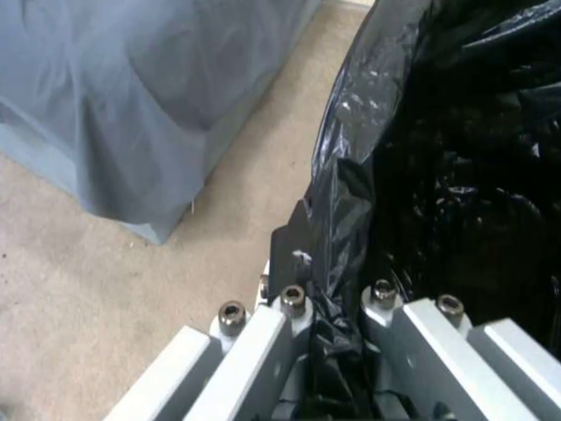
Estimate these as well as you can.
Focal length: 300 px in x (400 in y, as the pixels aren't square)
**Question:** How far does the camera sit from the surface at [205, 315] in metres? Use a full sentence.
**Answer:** The camera sees the surface at [205, 315] at a depth of 0.488 meters.

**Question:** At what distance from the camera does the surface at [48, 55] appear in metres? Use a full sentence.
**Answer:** The z-distance from the camera to the surface at [48, 55] is 0.342 meters.

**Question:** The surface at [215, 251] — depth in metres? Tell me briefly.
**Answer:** The depth of the surface at [215, 251] is 0.546 meters.

